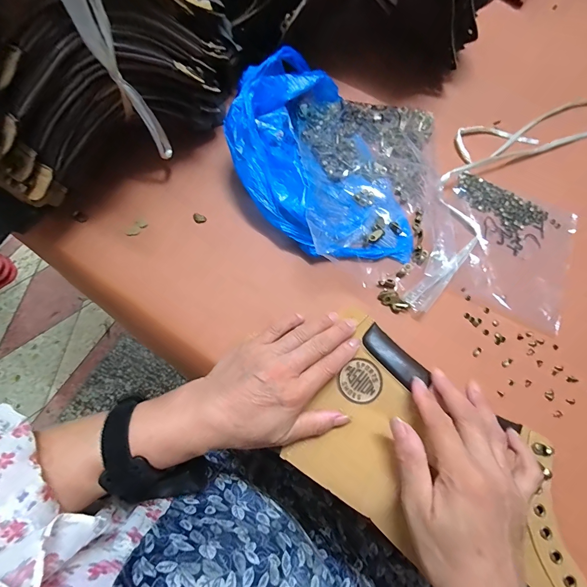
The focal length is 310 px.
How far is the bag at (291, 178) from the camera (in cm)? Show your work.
Endpoints: (284, 46), (400, 262)
True size ≈ 25.4 cm
Size in the image = √((400 - 284)² + (262 - 46)²) = 245 px
Distance = focal length × true size / size in the image = 310 × 25.4 / 245 = 32.1 cm
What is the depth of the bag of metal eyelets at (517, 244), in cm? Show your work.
Endpoints: (443, 192), (571, 245)
True size ≈ 15.1 cm
Size in the image = √((571 - 443)² + (245 - 192)²) = 139 px
Distance = focal length × true size / size in the image = 310 × 15.1 / 139 = 33.7 cm
